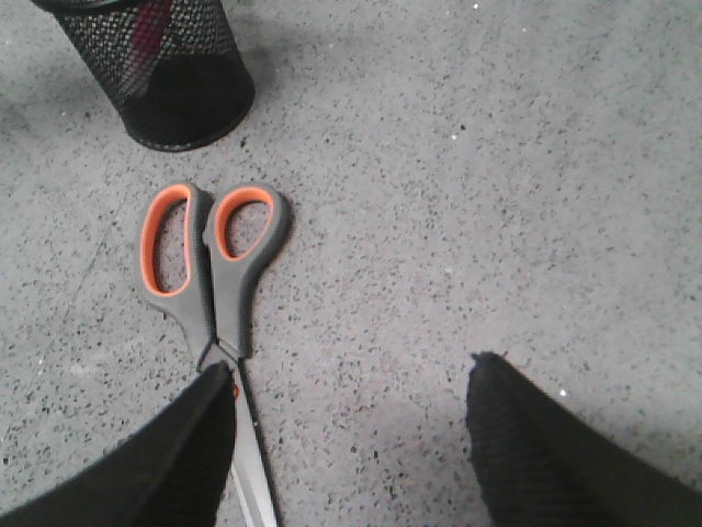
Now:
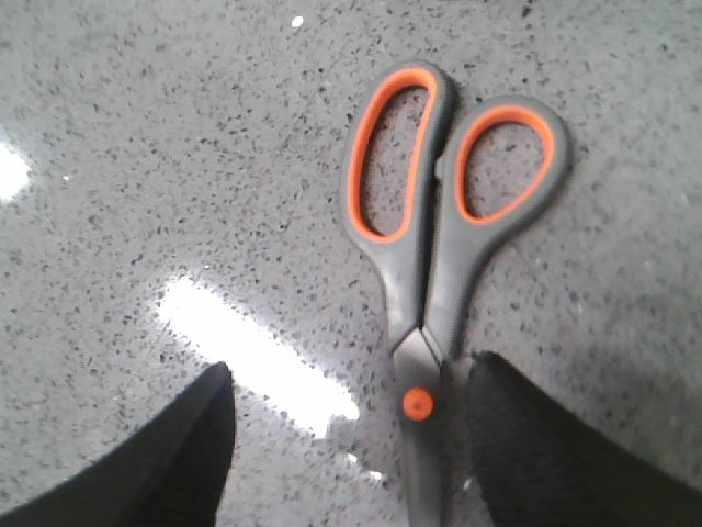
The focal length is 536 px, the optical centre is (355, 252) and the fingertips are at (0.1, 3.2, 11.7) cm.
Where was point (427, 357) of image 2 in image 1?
[226, 360]
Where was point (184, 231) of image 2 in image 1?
[15, 353]
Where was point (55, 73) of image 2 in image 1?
out of view
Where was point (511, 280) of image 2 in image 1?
[275, 292]
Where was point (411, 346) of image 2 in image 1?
[212, 356]
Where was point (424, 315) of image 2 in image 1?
[217, 332]
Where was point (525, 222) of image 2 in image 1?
[271, 250]
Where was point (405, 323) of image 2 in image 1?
[203, 342]
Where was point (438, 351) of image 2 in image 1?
[233, 354]
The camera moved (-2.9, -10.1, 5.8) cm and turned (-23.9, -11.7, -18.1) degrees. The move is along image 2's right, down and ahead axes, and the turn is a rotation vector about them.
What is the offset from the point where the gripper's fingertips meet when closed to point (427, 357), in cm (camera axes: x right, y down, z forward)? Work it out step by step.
Same point in image 1: (226, 360)
Lens distortion: small
Without the rotation = (226, 360) rotated by (23.9, 11.7, 18.1) degrees = (345, 108)
Shift in y = 108 - 357 = -249 px
Pixels from centre = 108 - 252 = -144 px
Depth = (focal length · move down - pixels from centre · move ahead) / shift = (536 · (-10.1) - (-144) · 5.8) / (-249) = (-5413.6 - (-835.2)) / (-249) = -4578.4 / (-249) = 18.4 cm
Right of the camera = (x - centre x) · depth / focal length = (427 - 355) · 18.4 / 536 = 2.5 cm
Down from the camera = (y - centre y) · depth / focal length = (357 - 252) · 18.4 / 536 = 3.6 cm
Offset = (right, down, depth) - fingertips = (2.5, 3.6, 18.4) - (0.1, 3.2, 11.7) = (2.4, 0.4, 6.7) cm
Would closing now pinch that exact spot? no
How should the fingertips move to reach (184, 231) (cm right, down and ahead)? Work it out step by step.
Same point in image 1: (15, 353)
Lens distortion: small
Without the rotation = (15, 353) rotated by (23.9, 11.7, 18.1) degrees = (162, 41)
Shift in y = 41 - 231 = -190 px
Pixels from centre = 41 - 252 = -211 px
Depth = (focal length · move down - pixels from centre · move ahead) / shift = (536 · (-10.1) - (-211) · 5.8) / (-190) = (-5413.6 - (-1223.8)) / (-190) = -4189.8 / (-190) = 22.1 cm
Right of the camera = (x - centre x) · depth / focal length = (184 - 355) · 22.1 / 536 = -7.1 cm
Down from the camera = (y - centre y) · depth / focal length = (231 - 252) · 22.1 / 536 = -0.9 cm
Offset = (right, down, depth) - fingertips = (-7.1, -0.9, 22.1) - (0.1, 3.2, 11.7) = (-7.2, -4.1, 10.4) cm
Would closing now pinch that exact spot? no
